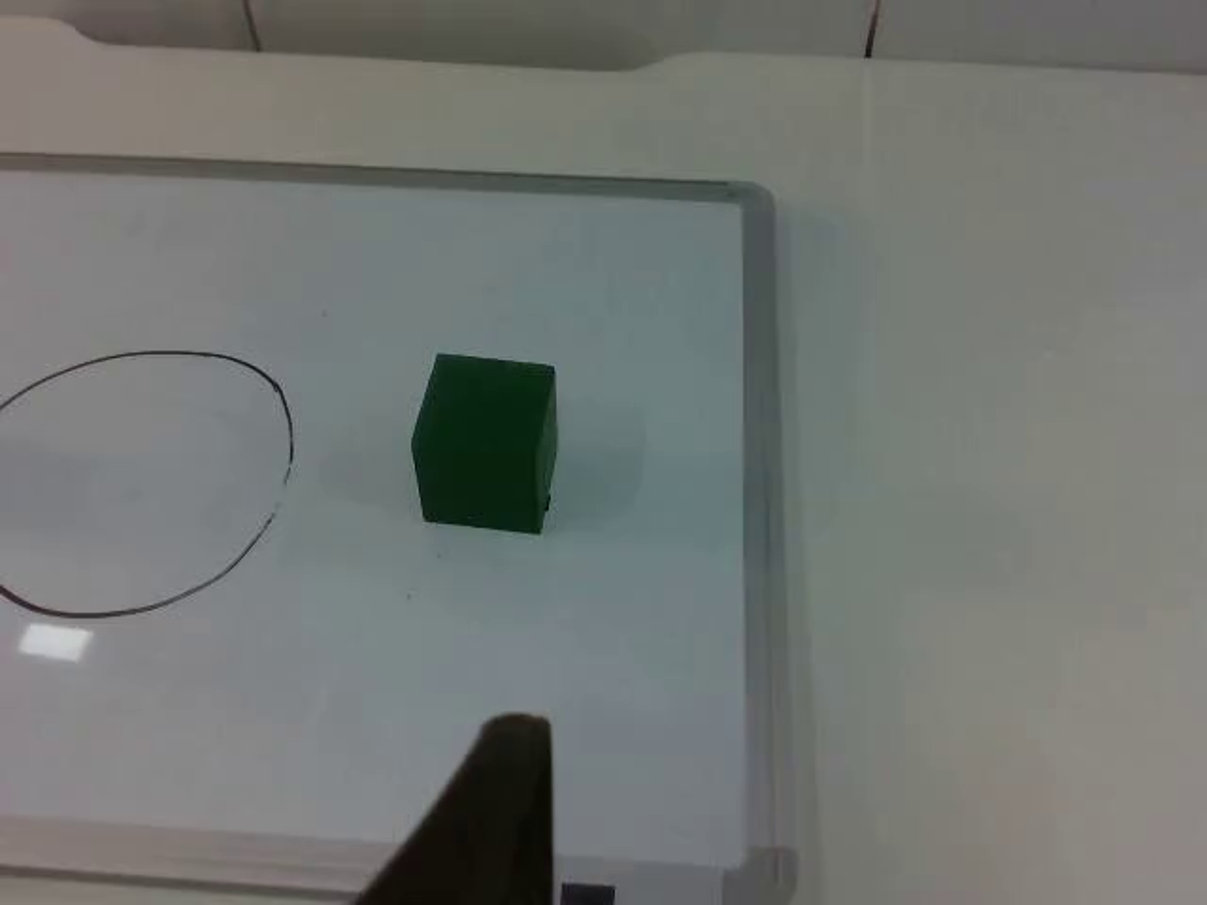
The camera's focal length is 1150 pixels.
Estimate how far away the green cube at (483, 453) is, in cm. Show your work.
Physical span ~ 6.8 cm
Endpoints: (476, 526), (493, 359)
Apparent span = sqrt((493 - 476)**2 + (526 - 359)**2) = 168 px
Distance from the camera = focal length * physical span / apparent span = 1150 * 6.8 / 168 = 46.5 cm
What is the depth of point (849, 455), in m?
0.500
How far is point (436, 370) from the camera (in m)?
0.459
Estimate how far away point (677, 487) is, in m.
0.485
